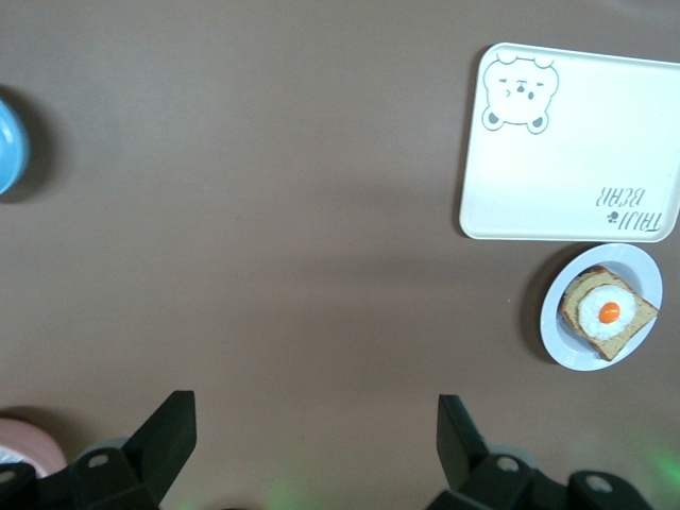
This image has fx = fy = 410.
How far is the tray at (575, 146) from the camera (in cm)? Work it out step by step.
Real size ≈ 27.1 cm
Edge pixels: (569, 239), (573, 51)
Apparent size = √((573 - 569)² + (239 - 51)²) = 188 px
Distance from the camera = focal length · real size / apparent size = 410 · 27.1 / 188 = 59.1 cm
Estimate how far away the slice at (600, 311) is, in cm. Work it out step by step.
Real size ≈ 10.9 cm
Edge pixels: (579, 334), (628, 284)
Apparent size = √((628 - 579)² + (334 - 284)²) = 70 px
Distance from the camera = focal length · real size / apparent size = 410 · 10.9 / 70 = 63.8 cm
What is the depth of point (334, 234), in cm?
57.8
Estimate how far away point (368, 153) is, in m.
0.557
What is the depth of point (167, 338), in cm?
57.4
